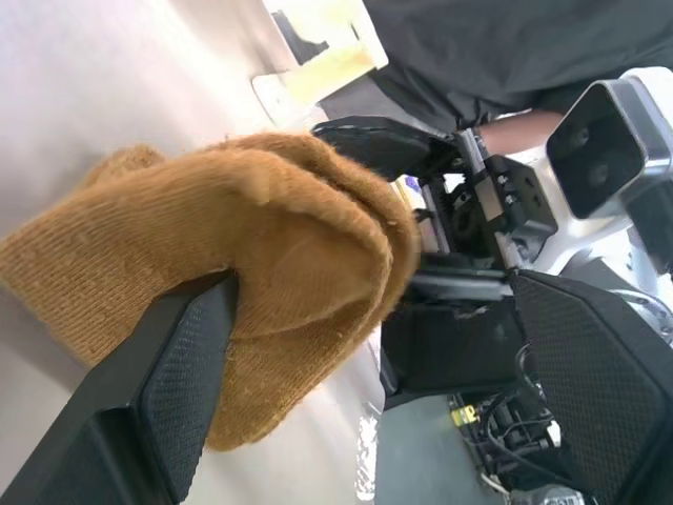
Q1. In this image, which is closer: point (x=565, y=155) or point (x=206, y=286)? Use a full sentence.
A1. From the camera's viewpoint, the closer of point (x=565, y=155) and point (x=206, y=286) is point (x=206, y=286).

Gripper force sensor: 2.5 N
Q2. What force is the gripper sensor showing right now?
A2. 2.5 N

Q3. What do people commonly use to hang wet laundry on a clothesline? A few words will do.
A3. Clothes pegs

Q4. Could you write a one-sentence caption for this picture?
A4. A fuzzy brown knitted item is held up by black robot grippers above a pale, shiny table.

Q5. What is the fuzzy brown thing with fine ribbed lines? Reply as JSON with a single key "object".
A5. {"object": "knitted fabric item"}

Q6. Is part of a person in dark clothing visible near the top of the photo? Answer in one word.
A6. Yes

Q7. How far is the mustard sock at (x=242, y=263) from where the picture was taken, in cm? No need to be exact. Use a full sentence.
A7. Looking through the camera, the mustard sock at (x=242, y=263) is about 11 centimetres away.

